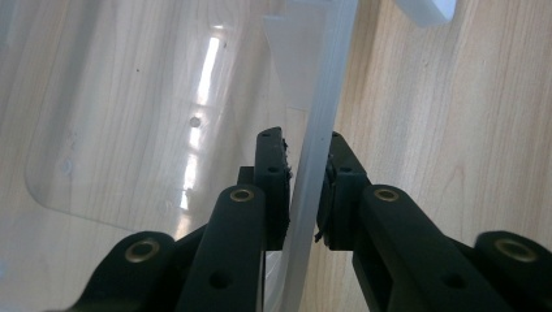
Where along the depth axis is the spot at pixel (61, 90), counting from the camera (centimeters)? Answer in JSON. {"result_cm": 18.2}
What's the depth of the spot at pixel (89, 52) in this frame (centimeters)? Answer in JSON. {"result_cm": 18.3}
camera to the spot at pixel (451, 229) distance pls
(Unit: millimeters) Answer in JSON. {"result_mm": 151}
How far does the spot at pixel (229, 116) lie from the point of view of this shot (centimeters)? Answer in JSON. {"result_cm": 16.9}
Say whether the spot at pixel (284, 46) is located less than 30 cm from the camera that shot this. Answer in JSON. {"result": true}
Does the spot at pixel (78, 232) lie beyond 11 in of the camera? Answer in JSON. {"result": false}
